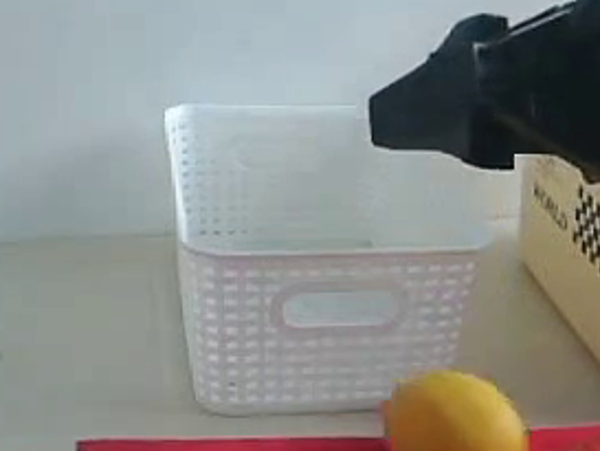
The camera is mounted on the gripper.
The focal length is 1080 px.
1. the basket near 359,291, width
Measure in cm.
13.5 cm.
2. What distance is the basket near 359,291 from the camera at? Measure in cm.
48.9 cm.
